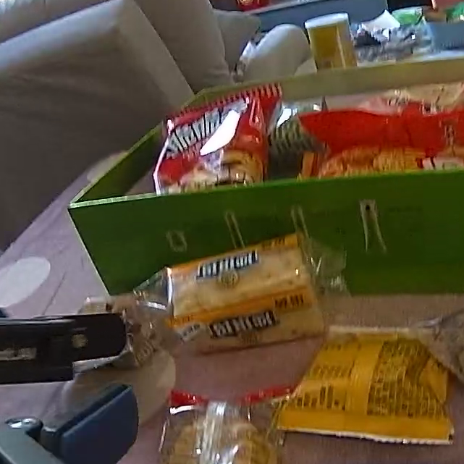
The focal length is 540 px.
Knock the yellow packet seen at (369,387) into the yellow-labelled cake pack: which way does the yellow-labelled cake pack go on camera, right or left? left
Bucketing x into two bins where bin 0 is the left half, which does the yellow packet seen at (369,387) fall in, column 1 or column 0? column 1
